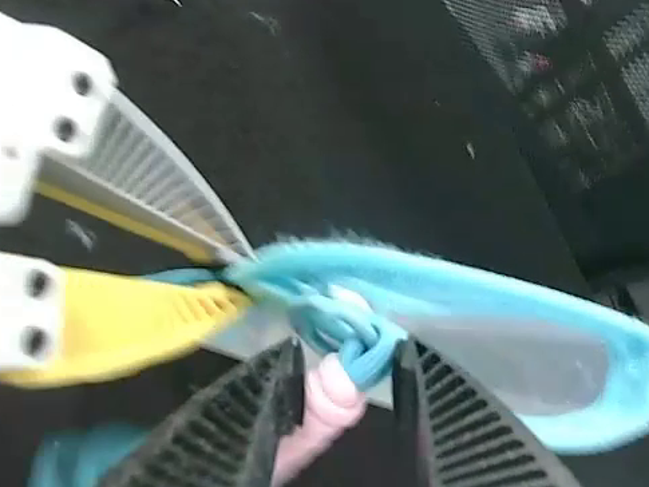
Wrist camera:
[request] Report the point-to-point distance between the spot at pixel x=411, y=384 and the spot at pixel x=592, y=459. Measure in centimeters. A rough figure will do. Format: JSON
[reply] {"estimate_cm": 36}
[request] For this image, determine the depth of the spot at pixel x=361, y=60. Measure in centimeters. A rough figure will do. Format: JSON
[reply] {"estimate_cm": 46}
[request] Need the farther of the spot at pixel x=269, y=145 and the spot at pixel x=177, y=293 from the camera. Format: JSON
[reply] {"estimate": "spot at pixel x=269, y=145"}
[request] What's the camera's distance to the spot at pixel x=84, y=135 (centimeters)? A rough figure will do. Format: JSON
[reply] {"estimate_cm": 13}
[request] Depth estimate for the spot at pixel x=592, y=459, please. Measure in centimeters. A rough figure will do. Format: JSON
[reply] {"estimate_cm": 41}
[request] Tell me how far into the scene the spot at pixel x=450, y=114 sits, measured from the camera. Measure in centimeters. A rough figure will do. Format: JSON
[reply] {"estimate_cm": 48}
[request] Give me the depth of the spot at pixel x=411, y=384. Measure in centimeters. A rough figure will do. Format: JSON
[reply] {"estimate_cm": 12}
